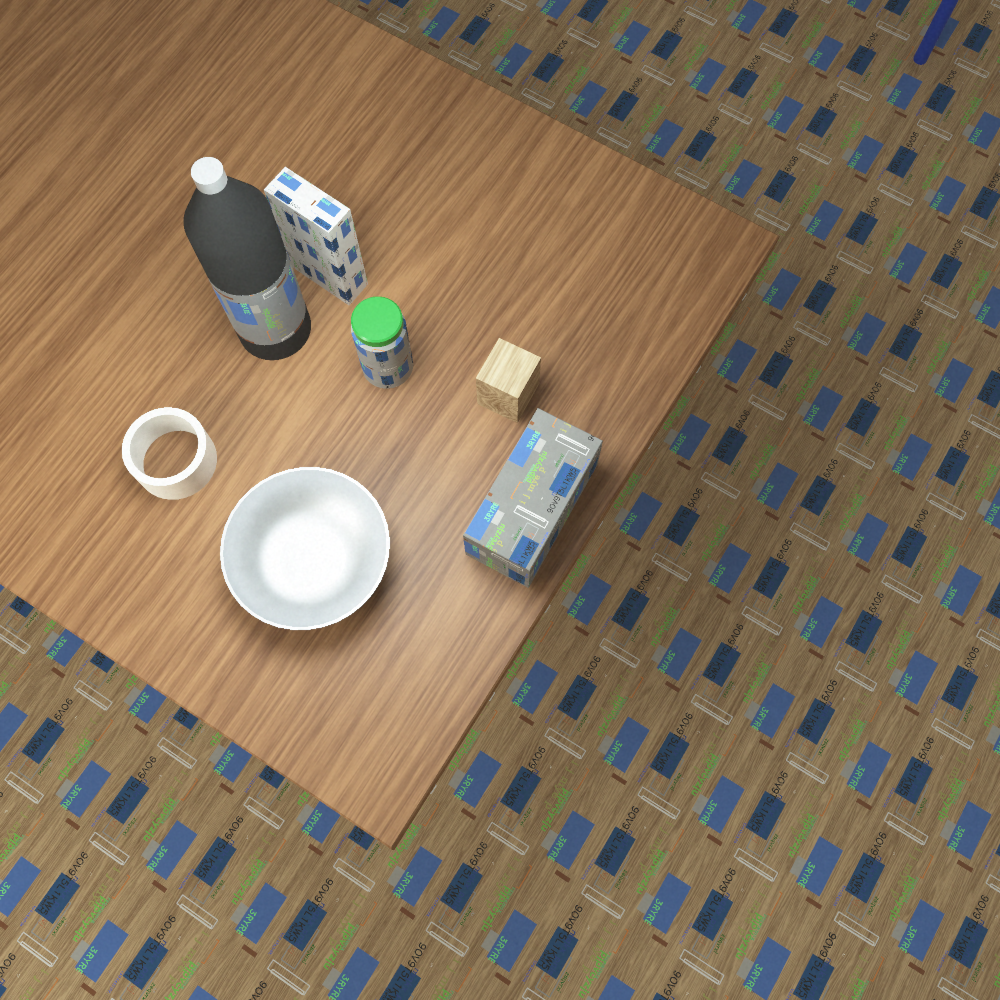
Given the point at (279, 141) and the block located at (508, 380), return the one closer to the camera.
the block located at (508, 380)
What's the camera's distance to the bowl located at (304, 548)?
1.21 m
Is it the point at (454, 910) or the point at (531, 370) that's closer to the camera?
the point at (531, 370)
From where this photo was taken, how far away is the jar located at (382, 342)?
1.17 m
